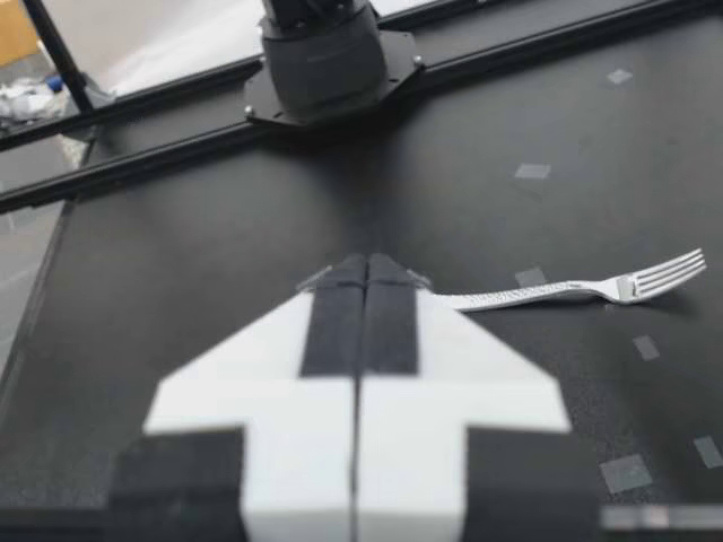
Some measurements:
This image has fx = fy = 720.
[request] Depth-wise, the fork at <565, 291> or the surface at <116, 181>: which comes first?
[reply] The fork at <565, 291> is closest.
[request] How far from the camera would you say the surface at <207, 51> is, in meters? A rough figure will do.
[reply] About 0.98 meters from the camera.
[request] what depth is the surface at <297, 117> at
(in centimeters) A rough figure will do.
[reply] It's 75 centimeters away.
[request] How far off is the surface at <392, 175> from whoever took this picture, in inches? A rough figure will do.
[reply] The depth is 26 inches.
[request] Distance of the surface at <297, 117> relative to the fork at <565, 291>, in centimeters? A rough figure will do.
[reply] About 37 centimeters apart.
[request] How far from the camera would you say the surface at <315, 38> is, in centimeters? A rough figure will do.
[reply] It's 72 centimeters away.
